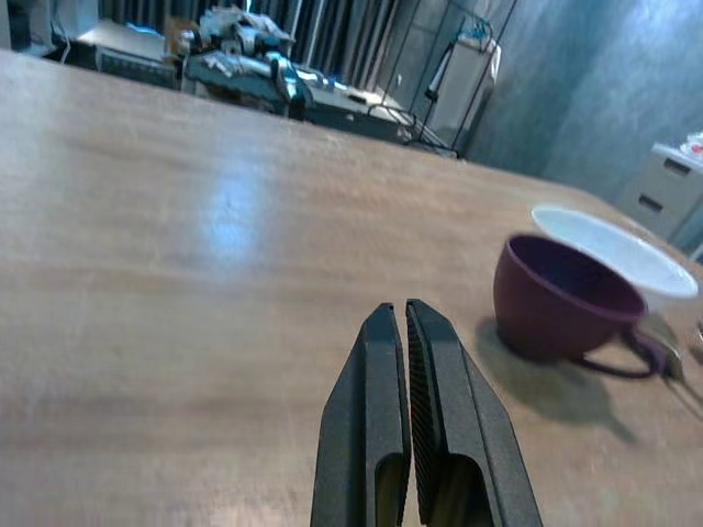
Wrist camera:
Operator: What distance is there between the maroon cup at <555, 298> and the white bowl at <615, 246>? Answer in cm. Write numbers in words.
Robot: twenty-eight centimetres
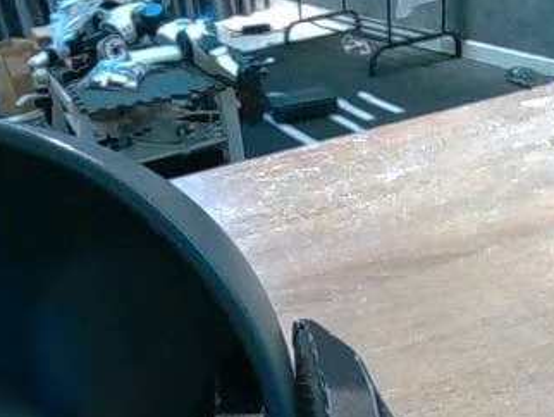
Operator: What distance is there between the spot at pixel <382, 347> and the spot at pixel <470, 169>? Answer in cm. Write numbers in words.
Robot: twenty-four centimetres
